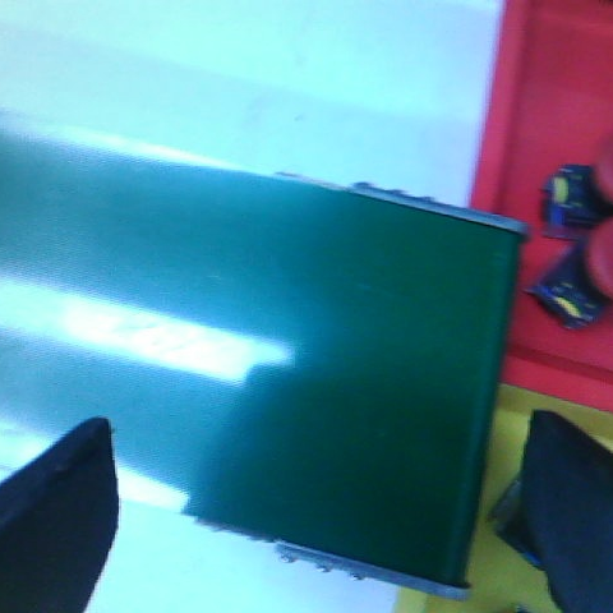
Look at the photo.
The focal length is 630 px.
**Estimate how much forward motion is left before the fingertips draw even with the red tray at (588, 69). Give it in mm. Tell me briefly.**
Roughly 287 mm.

**How far above or below the gripper's pointing line is the red tray in the wrist camera image, in mm? Tell me briefly.**
Roughly 63 mm up.

**Sideways distance, fingertips to the red tray, in mm? Tell me briefly.**
148 mm to the right, more or less.

